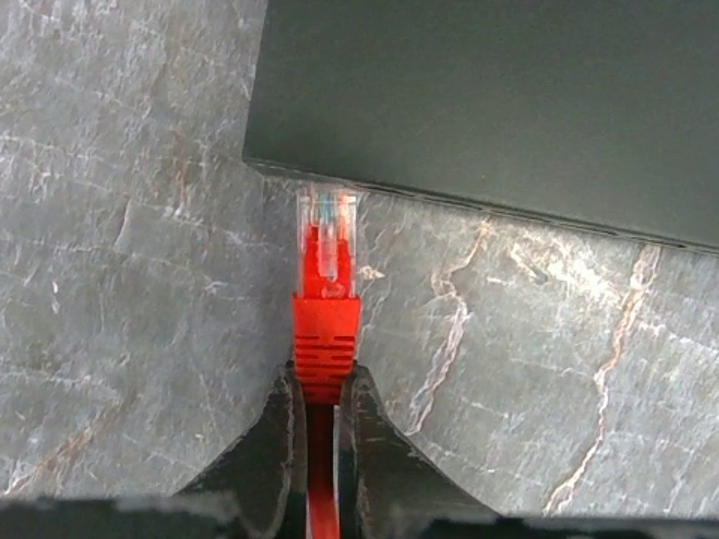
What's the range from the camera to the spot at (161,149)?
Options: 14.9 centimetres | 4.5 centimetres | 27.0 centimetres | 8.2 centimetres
14.9 centimetres
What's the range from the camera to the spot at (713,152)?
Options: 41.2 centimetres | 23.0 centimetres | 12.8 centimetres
12.8 centimetres
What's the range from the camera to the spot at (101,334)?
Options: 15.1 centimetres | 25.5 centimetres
15.1 centimetres
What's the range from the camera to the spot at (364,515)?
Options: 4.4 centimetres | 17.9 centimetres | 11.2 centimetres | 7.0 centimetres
7.0 centimetres
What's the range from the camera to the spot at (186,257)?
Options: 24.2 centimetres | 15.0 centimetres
15.0 centimetres
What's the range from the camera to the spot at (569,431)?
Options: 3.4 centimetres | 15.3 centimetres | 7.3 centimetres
15.3 centimetres
